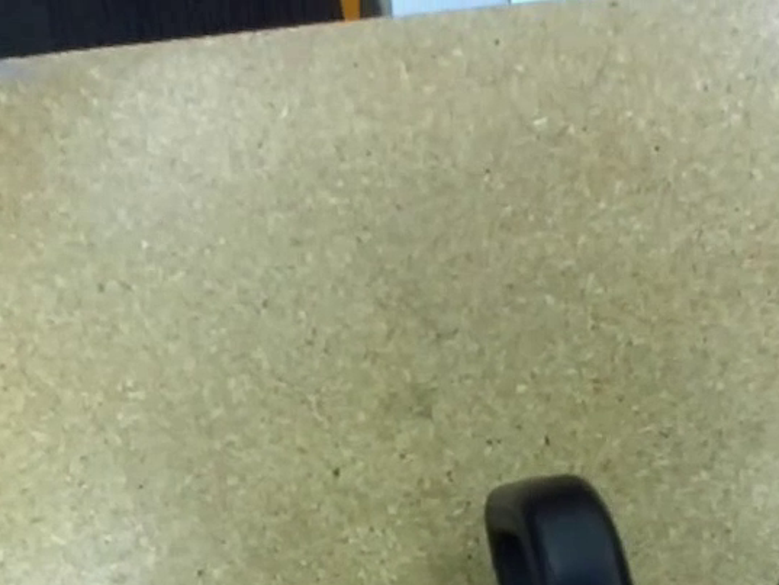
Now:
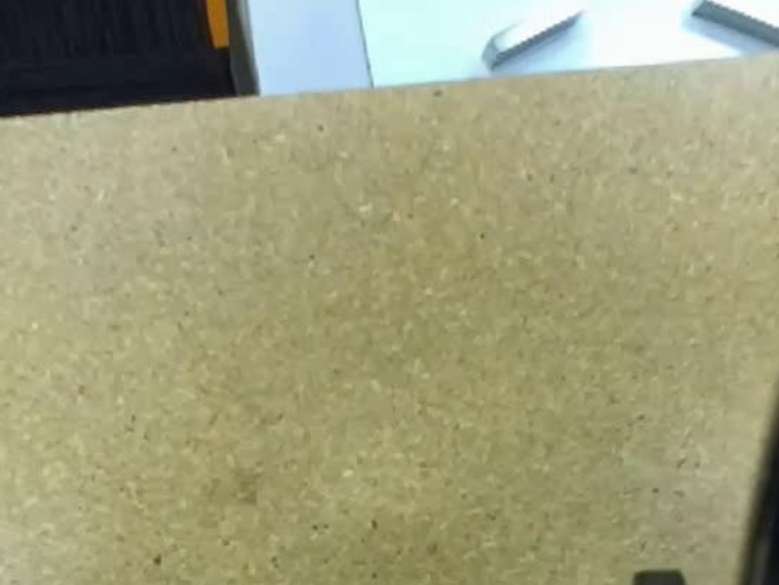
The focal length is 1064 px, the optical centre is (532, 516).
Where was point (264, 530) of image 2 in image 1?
[439, 444]
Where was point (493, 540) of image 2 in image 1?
[666, 458]
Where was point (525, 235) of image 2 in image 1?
[700, 147]
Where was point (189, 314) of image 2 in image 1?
[368, 228]
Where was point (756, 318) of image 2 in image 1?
out of view
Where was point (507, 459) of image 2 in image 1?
[679, 376]
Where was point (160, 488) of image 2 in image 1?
[339, 401]
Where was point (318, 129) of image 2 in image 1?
[494, 42]
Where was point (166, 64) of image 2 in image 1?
hidden
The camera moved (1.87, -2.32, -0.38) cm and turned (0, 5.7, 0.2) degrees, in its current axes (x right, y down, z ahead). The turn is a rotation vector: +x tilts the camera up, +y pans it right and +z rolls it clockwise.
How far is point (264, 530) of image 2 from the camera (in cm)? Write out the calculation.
Match in image 1: (439, 444)
Lens distortion: small
Without the rotation = (439, 444) rotated by (0, -5.7, -0.2) degrees = (331, 444)
Disparity in y = 444 - 530 = -86 px
Pixels from centre = 444 - 516 = -72 px
Depth = (focal length · move down - pixels from centre · move ahead) / disparity = (1064 · (-2.32) - (-72) · (-0.38)) / (-86) = (-2468.48 - 27.36) / (-86) = -2495.84 / (-86) = 29.0 cm
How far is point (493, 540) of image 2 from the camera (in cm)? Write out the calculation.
Match in image 1: (666, 458)
Lens distortion: small
Without the rotation = (666, 458) rotated by (0, -5.7, -0.2) degrees = (559, 458)
Disparity in y = 458 - 540 = -82 px
Pixels from centre = 458 - 516 = -58 px
Depth = (focal length · move down - pixels from centre · move ahead) / disparity = (1064 · (-2.32) - (-58) · (-0.38)) / (-82) = (-2468.48 - 22.04) / (-82) = -2490.52 / (-82) = 30.4 cm
